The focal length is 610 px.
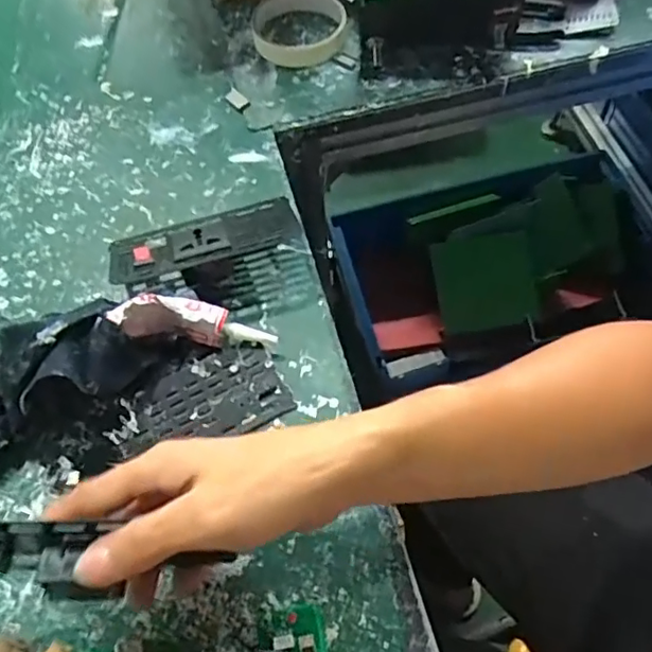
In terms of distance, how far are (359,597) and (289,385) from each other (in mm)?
137

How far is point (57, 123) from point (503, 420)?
0.441 meters

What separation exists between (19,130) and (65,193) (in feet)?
0.279

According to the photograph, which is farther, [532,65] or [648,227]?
[648,227]

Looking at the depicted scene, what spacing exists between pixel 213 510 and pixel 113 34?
19.81 inches

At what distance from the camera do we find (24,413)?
1.143 feet

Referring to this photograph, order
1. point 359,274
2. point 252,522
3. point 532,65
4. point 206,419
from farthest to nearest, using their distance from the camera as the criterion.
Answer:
point 359,274, point 532,65, point 206,419, point 252,522

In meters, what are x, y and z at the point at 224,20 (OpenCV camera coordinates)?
(-0.097, -0.289, 0.586)

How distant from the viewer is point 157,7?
0.594 m

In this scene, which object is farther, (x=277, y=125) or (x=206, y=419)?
(x=277, y=125)

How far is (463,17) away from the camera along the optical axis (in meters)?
0.518

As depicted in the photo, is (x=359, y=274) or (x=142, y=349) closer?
(x=142, y=349)

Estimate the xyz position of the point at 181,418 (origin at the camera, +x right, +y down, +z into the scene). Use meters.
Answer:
(-0.091, 0.059, 0.385)

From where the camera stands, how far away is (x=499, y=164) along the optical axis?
1463mm

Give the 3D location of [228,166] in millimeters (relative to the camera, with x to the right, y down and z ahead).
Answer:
(-79, -128, 495)

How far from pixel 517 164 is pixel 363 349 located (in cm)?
78.2

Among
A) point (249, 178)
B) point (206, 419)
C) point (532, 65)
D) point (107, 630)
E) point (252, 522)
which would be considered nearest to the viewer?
point (252, 522)

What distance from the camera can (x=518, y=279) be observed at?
1077 mm

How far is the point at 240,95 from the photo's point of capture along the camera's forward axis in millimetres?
534

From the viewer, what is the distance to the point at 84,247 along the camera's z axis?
1.504 feet

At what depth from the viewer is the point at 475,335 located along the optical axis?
106.7cm

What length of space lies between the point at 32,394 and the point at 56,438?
0.050 meters

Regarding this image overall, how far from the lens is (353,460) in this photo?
281 mm
